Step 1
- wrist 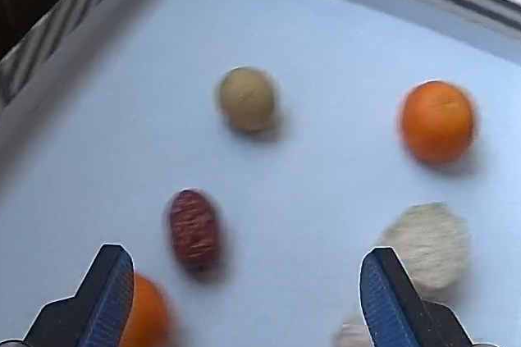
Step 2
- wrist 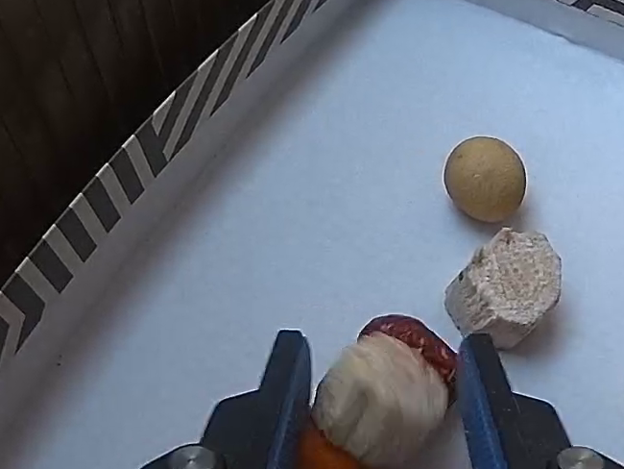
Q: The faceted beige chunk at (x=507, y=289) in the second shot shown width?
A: 3.3cm
